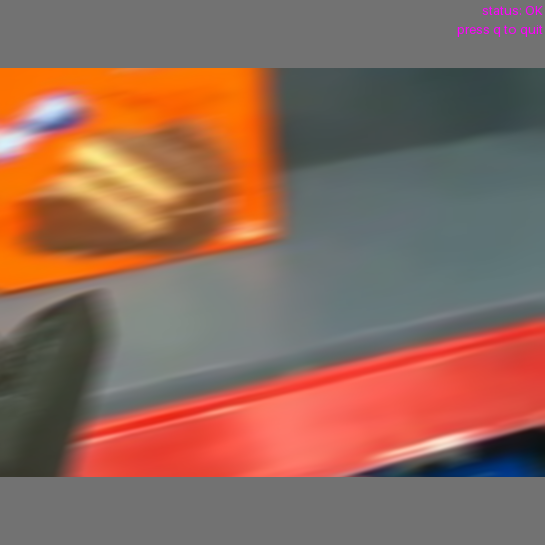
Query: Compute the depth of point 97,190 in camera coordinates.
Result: 29.9 centimeters
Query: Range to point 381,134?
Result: 40.6 centimeters
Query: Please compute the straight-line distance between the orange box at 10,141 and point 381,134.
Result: 19.1 centimeters
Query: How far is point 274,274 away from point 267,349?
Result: 4.6 centimeters
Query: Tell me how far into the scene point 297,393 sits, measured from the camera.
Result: 26.8 centimeters
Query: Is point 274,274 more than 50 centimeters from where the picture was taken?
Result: no
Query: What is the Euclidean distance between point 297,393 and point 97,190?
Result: 10.4 centimeters
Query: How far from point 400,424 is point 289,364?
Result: 4.7 centimeters
